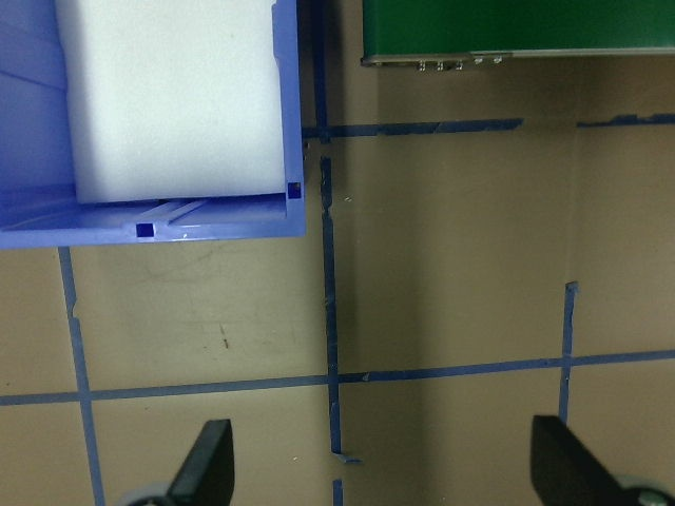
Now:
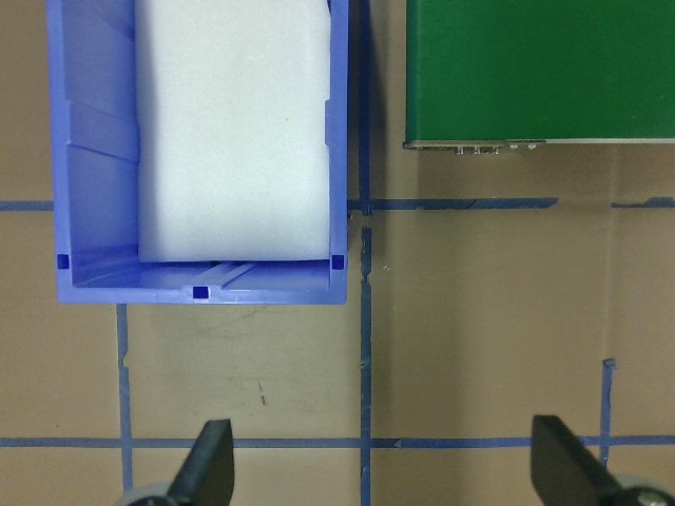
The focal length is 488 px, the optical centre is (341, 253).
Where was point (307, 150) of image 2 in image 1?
[256, 71]
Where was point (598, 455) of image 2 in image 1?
[560, 376]
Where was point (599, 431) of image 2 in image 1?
[561, 353]
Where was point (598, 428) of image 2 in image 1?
[560, 350]
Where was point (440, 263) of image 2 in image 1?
[403, 192]
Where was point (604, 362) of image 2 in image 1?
[567, 285]
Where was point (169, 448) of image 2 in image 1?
[130, 398]
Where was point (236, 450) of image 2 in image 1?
[201, 396]
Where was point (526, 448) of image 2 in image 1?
[492, 373]
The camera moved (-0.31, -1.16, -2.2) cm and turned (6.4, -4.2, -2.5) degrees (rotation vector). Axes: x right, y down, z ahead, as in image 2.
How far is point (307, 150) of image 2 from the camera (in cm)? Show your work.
In image 1: (256, 71)
Lens distortion: small
With the camera's turn undone = (256, 71) rotated by (-6.4, 4.2, 2.5) degrees = (301, 130)
Parallax in y = 130 − 150 = -20 px
Pixels from centre = 130 − 253 = -123 px
Depth = (focal length × move down − pixels from centre × move ahead) / parallax = (488 × (-1.16) − (-123) × (-2.2)) / (-20) = (-566.08 − 270.6) / (-20) = -836.68 / (-20) = 41.8 cm
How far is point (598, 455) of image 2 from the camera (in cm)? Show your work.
In image 1: (560, 376)
Lens distortion: small
With the camera's turn undone = (560, 376) rotated by (-6.4, 4.2, 2.5) degrees = (607, 453)
Parallax in x = 607 − 598 = 9 px, too small to triangulate
Estimated depth ≈ 47.8 cm
